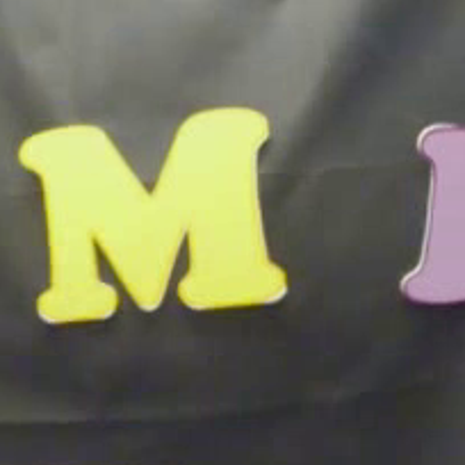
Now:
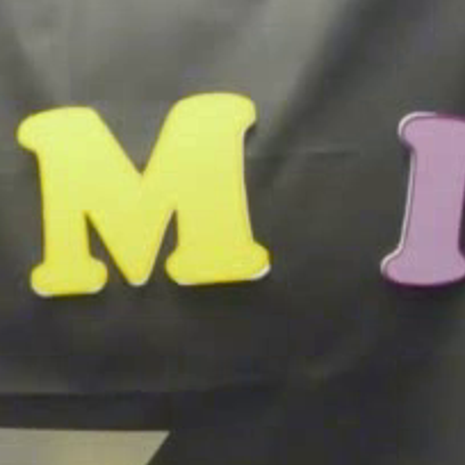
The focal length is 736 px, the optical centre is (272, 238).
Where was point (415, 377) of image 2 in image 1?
[437, 397]
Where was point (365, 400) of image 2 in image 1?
[379, 439]
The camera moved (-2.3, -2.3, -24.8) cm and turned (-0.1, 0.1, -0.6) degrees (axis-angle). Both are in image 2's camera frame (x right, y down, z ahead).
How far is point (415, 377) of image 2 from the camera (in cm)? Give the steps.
In image 1: (437, 397)
Lens distortion: too large to triangulate
Estimated depth ≈ 87.1 cm
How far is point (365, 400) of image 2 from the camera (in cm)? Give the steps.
In image 1: (379, 439)
Lens distortion: too large to triangulate
Estimated depth ≈ 87.0 cm
